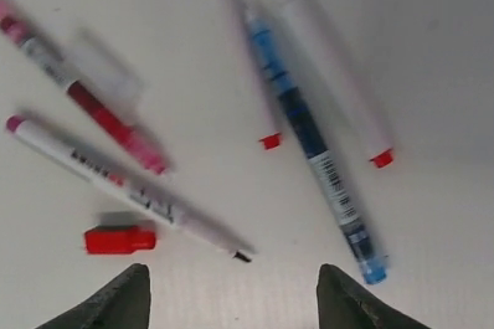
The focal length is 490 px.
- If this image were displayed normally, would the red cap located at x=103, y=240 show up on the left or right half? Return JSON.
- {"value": "left"}
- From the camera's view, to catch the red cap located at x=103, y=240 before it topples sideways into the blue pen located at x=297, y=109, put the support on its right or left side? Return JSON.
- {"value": "right"}
